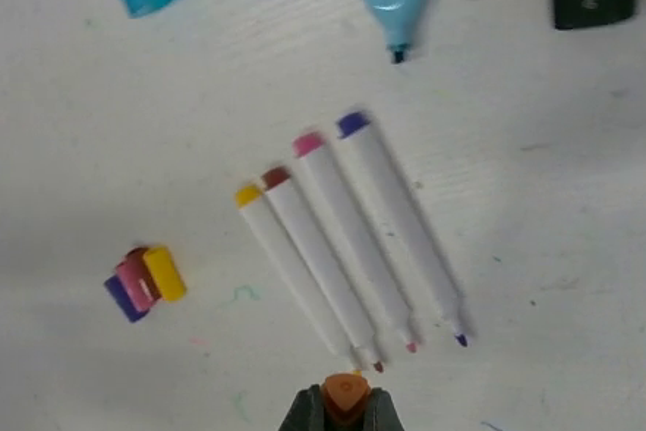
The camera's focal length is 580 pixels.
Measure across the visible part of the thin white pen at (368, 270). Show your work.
True span ≈ 11.0 cm
Opposite edges: (302, 136), (409, 351)
Span in the image = √((409 - 302)² + (351 - 136)²) = 240 px
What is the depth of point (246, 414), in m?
0.365
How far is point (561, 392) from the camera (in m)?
0.256
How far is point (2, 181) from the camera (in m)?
0.352
